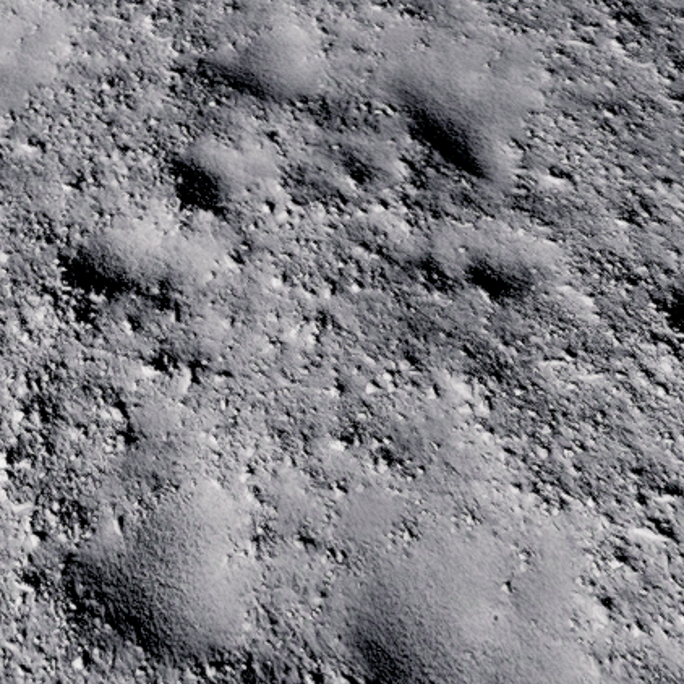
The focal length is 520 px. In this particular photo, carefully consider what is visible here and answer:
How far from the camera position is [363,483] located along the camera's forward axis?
3.00 m

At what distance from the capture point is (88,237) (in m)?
3.84

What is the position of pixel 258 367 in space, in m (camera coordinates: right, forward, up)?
(-0.55, 3.34, -0.17)

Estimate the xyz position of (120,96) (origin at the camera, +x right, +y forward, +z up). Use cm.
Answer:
(-189, 450, 206)

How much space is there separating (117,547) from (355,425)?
1.56 meters

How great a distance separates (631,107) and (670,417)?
8.73 feet

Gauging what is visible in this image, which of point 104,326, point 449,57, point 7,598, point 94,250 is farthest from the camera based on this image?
point 449,57

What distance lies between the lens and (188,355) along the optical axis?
338 cm

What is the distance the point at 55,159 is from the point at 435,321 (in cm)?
327

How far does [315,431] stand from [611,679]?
2005mm

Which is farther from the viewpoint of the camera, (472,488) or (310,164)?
(310,164)

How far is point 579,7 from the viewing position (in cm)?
510

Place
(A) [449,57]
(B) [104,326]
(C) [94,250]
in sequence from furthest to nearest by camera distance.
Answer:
(A) [449,57] → (C) [94,250] → (B) [104,326]

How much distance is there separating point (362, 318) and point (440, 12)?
3269 millimetres

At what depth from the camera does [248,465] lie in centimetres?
304

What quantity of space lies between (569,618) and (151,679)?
2.23 metres

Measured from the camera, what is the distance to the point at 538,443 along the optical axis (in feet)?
10.3

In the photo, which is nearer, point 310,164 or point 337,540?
point 337,540

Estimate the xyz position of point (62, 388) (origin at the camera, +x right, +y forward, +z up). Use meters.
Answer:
(-1.84, 3.29, -0.31)

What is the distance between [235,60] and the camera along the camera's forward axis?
4.71 meters

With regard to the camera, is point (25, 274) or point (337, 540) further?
point (25, 274)

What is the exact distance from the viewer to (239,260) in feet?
12.2

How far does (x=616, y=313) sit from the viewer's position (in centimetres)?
355
